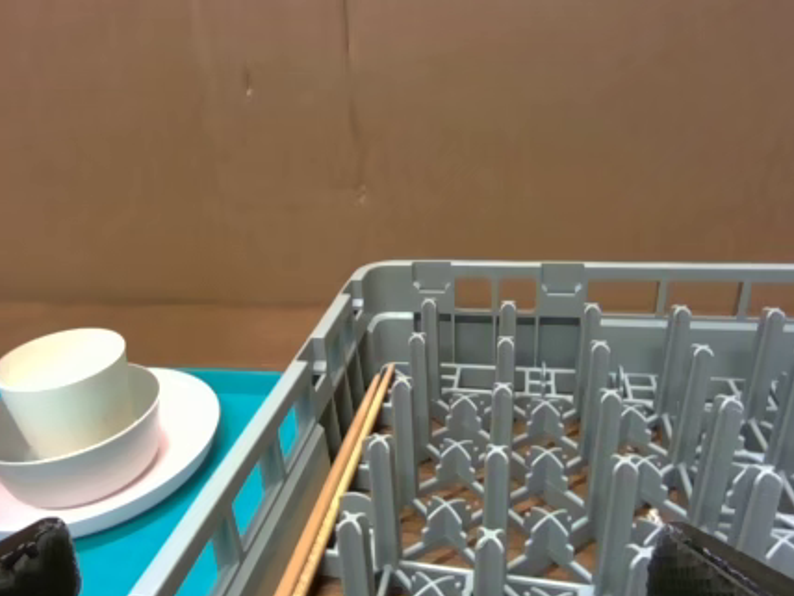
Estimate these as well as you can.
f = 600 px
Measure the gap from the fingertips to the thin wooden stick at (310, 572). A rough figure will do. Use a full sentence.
The Euclidean distance from the gripper fingertips to the thin wooden stick at (310, 572) is 0.22 meters.
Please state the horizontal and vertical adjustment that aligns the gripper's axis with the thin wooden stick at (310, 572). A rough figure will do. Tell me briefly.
The gripper should go 0.03 meters left and 0.16 meters down.
